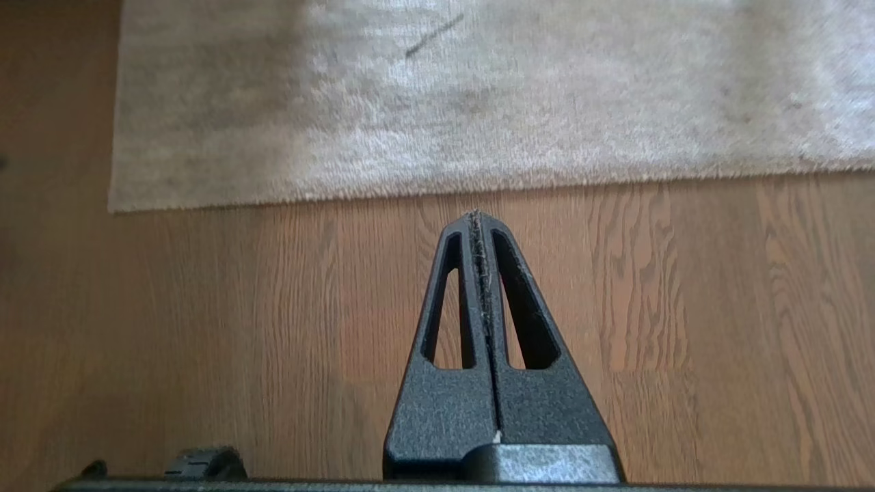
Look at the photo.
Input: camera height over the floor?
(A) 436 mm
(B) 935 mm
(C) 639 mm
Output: (C)
